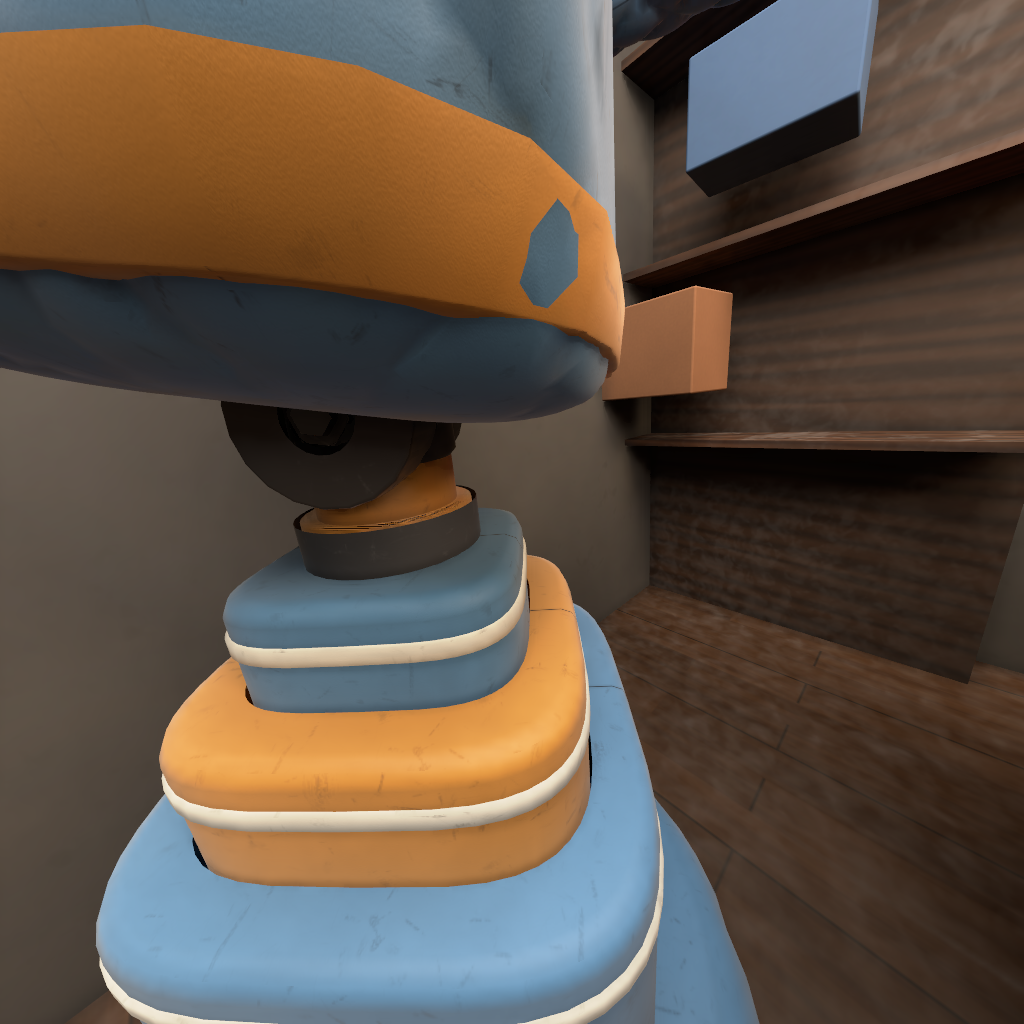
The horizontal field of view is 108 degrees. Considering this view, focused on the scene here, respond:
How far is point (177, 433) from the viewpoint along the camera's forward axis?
0.463m

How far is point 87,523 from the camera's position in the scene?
1.390 ft

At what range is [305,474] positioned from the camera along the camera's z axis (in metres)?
0.197

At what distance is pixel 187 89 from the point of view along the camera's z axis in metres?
0.053

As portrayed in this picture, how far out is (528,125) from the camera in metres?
0.064

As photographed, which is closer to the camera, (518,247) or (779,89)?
(518,247)

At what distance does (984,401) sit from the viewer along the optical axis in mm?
717

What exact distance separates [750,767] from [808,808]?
0.303 ft

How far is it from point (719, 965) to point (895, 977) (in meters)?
0.324

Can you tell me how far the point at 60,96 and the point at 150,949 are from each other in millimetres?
320

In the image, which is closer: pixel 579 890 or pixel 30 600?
pixel 579 890

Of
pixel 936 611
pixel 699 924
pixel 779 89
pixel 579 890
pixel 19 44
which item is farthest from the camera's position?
pixel 936 611

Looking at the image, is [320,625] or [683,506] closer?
[320,625]

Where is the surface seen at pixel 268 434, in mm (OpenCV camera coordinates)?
(-127, -40, 192)

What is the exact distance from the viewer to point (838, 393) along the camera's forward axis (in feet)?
2.851

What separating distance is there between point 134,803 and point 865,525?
4.803 ft

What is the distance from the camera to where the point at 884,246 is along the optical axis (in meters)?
0.760

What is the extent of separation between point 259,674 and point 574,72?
0.274 m

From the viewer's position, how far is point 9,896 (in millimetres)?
427

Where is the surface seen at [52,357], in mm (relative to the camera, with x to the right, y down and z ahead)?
(-138, -46, 110)

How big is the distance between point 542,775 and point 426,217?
0.222m

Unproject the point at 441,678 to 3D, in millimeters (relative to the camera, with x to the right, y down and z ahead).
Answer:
(-39, 92, 203)

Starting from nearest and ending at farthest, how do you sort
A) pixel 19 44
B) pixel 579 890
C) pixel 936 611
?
1. pixel 19 44
2. pixel 579 890
3. pixel 936 611
